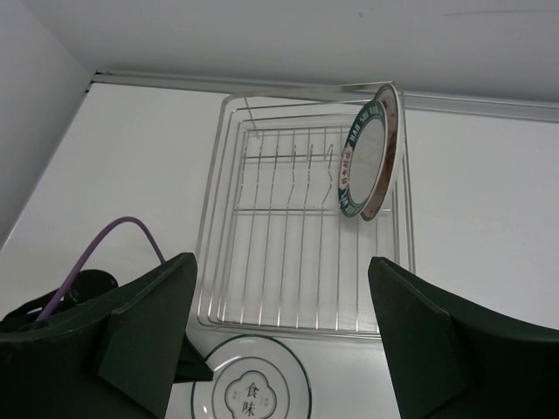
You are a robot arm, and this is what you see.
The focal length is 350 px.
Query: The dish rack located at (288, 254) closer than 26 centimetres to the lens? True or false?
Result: False.
